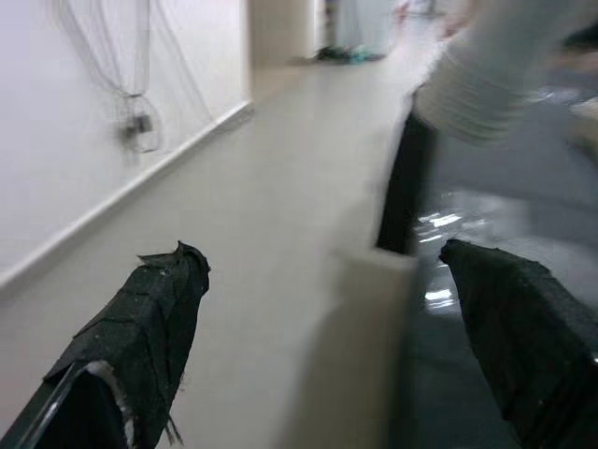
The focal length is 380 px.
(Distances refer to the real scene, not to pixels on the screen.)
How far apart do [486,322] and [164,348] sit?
68 mm

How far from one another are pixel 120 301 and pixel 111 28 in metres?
1.275

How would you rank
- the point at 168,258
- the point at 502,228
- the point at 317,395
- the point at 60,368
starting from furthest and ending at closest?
the point at 317,395, the point at 502,228, the point at 168,258, the point at 60,368

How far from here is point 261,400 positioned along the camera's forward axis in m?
0.823

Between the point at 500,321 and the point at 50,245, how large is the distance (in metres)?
1.232

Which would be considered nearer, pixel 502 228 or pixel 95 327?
pixel 95 327

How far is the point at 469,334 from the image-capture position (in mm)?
90

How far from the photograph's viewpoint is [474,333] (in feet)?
0.288

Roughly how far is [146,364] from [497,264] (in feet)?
0.240

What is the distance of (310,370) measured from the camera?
86.4 cm

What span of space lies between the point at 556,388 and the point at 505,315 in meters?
0.016

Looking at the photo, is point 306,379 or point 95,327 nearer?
point 95,327

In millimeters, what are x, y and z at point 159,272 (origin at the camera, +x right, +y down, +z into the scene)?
(-30, 10, 79)

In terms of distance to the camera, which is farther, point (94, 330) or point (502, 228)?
point (502, 228)

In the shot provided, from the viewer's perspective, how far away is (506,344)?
0.248 ft

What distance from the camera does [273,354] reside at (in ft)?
2.931

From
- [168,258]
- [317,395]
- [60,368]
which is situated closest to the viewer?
[60,368]

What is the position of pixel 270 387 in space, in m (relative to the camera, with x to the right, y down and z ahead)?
(-0.070, 0.361, 0.840)

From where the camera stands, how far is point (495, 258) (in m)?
0.084

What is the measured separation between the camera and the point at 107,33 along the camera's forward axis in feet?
3.531

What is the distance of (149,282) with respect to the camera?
76 millimetres

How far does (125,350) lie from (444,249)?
0.085 meters

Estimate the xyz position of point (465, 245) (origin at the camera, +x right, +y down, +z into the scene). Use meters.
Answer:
(0.043, 0.005, 0.098)
